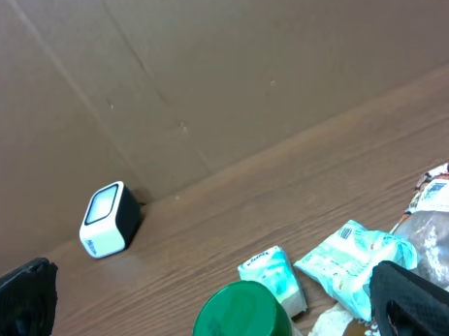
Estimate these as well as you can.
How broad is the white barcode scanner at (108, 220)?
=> That'd be about 111mm.
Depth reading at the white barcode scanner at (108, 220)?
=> It's roughly 564mm from the lens.
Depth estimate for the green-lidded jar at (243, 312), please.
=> 216mm from the camera.
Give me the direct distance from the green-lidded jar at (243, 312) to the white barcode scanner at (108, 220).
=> About 411mm, straight-line.
